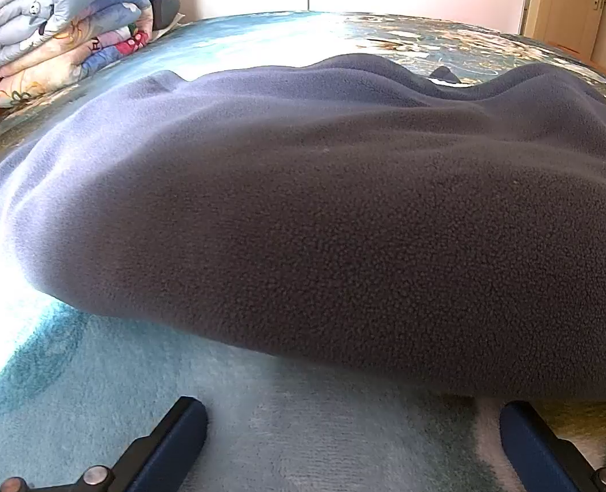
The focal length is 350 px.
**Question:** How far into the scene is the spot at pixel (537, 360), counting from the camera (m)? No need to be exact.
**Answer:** 0.07 m.

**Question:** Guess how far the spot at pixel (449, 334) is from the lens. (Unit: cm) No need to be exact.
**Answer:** 7 cm.

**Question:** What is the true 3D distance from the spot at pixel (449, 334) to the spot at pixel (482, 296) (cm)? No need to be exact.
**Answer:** 1 cm.

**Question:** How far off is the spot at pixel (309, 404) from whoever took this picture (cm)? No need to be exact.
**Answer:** 11 cm.

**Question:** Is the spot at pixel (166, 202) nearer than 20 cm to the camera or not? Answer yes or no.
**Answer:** Yes.

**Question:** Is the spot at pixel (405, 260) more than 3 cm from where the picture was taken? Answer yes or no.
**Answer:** Yes.

